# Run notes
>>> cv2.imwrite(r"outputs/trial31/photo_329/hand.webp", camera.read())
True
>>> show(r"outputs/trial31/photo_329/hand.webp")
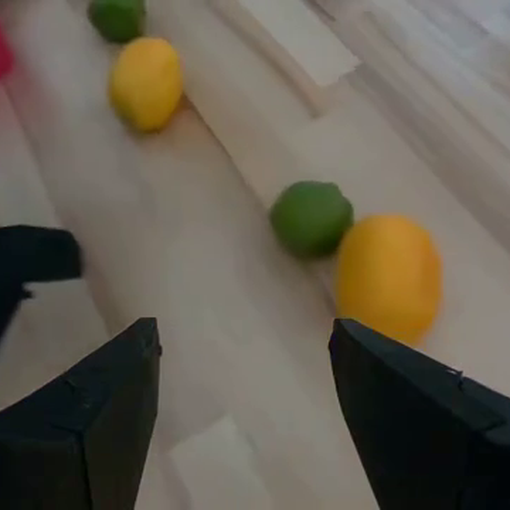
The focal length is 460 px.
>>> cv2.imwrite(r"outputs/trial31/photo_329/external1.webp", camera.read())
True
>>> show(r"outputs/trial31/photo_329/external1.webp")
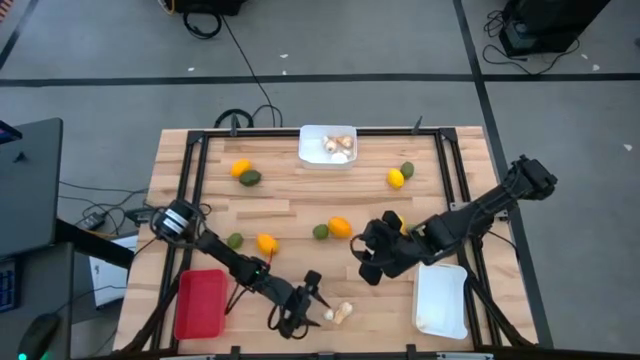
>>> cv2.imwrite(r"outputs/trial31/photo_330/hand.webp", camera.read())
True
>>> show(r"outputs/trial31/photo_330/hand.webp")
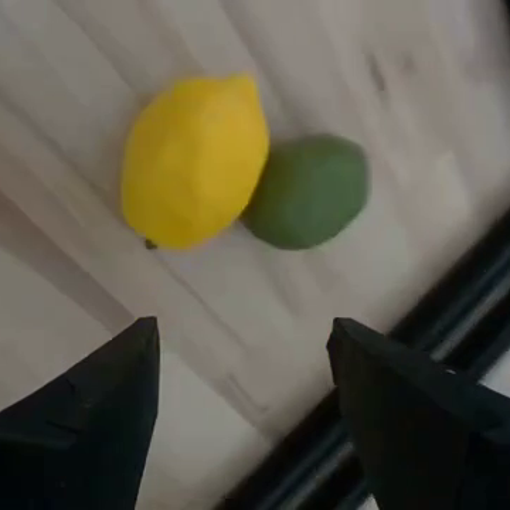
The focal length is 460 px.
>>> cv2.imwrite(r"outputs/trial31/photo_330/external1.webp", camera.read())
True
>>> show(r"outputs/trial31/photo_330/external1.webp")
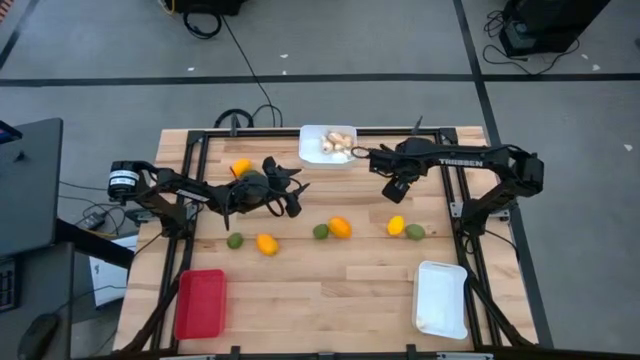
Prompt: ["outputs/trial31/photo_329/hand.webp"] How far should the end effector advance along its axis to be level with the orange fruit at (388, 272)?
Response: 0.126 metres.

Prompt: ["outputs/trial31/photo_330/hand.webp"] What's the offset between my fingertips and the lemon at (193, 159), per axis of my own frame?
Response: Left: 0.016 metres / up: 0.032 metres / forward: 0.058 metres.

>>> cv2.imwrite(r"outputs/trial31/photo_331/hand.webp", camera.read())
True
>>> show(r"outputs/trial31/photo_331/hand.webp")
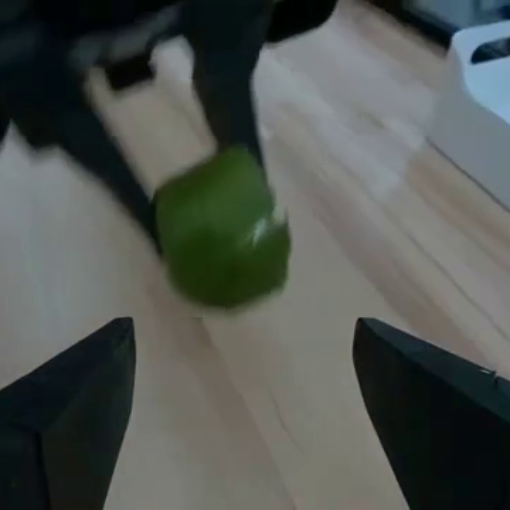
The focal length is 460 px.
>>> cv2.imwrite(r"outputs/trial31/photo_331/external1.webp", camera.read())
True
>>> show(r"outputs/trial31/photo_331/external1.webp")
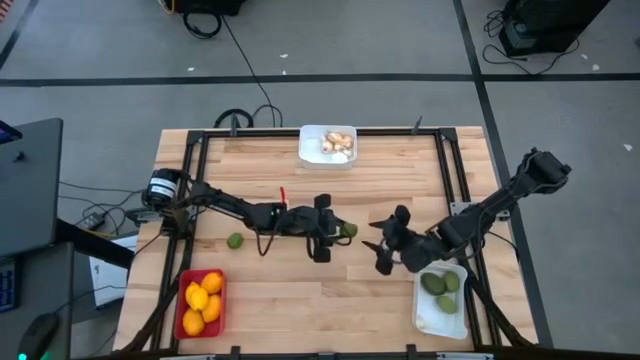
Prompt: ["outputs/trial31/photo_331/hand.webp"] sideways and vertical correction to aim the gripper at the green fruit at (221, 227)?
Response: Left: 0.007 metres / up: 0.017 metres.

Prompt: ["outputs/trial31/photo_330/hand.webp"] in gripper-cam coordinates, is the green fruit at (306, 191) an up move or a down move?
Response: Up.

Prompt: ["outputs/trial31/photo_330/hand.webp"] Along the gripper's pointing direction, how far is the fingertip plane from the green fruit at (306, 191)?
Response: 0.076 metres.

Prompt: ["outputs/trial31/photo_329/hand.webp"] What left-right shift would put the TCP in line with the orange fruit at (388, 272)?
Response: Right: 0.082 metres.

